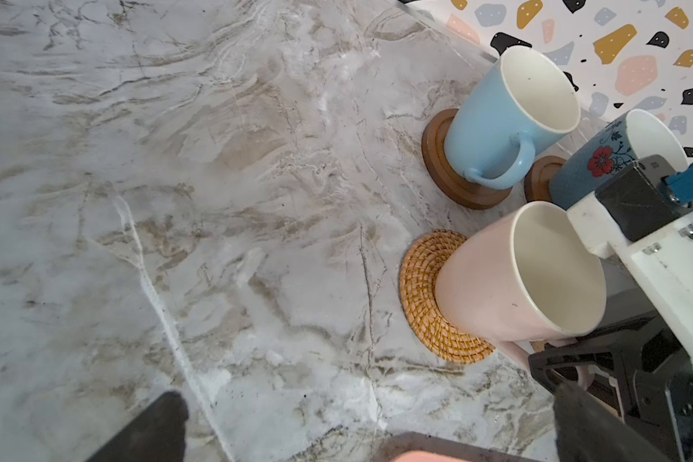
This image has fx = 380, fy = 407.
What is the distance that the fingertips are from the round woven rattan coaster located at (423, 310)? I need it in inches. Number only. 8.5
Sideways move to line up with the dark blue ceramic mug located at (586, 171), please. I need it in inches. 8.4 to the right
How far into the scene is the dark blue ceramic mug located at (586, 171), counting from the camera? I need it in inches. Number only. 14.4
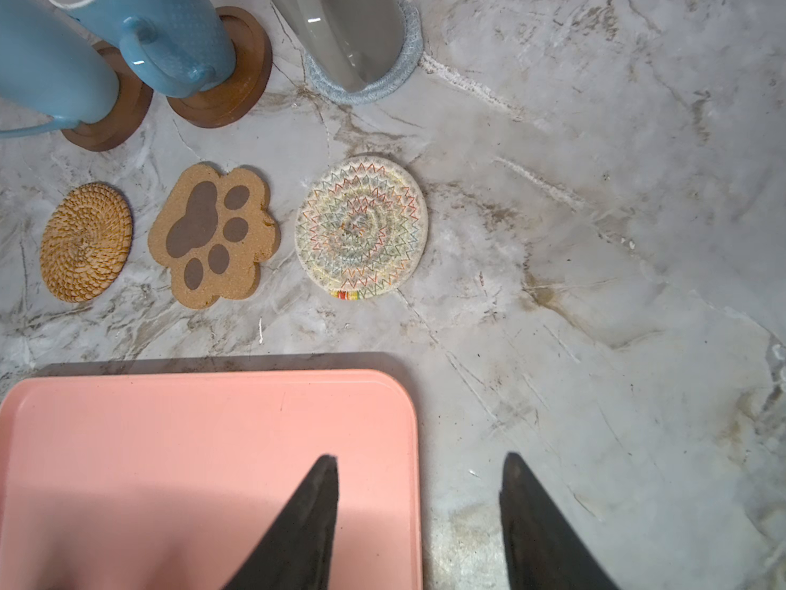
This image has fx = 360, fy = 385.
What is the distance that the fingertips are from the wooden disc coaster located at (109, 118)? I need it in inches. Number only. 17.0
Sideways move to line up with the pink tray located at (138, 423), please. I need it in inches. 9.1 to the left
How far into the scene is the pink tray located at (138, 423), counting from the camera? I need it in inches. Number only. 11.6
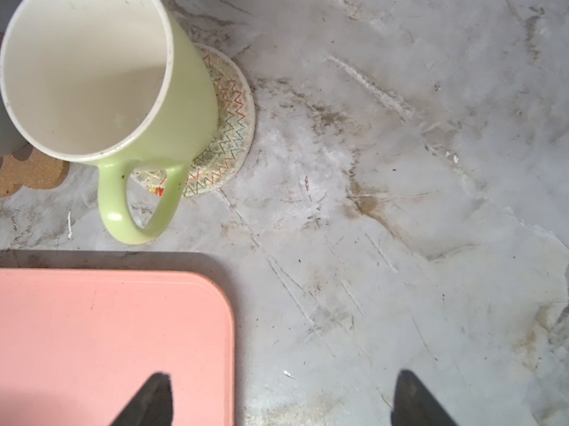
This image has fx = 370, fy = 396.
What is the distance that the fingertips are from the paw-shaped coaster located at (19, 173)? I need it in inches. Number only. 10.7
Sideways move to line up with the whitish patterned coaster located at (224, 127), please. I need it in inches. 1.6 to the left
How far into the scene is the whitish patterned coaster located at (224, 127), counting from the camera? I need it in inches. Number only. 10.2
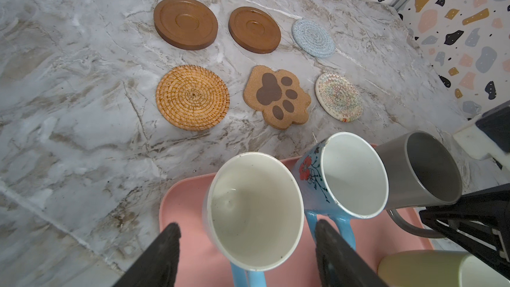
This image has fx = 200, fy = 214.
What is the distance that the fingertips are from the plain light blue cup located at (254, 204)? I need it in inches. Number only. 5.8
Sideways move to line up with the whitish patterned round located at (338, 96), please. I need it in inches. 7.1 to the right
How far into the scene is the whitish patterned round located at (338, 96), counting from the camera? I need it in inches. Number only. 15.3
